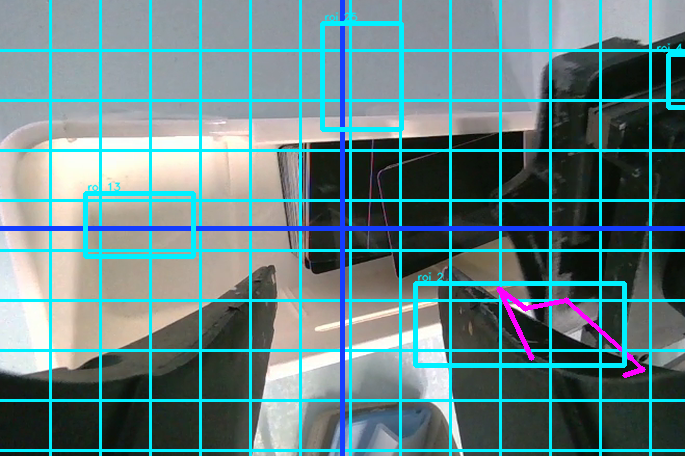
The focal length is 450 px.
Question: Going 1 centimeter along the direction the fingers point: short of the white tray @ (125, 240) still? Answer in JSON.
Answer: {"estimate": true}

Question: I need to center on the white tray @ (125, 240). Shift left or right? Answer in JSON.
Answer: {"estimate": "left"}

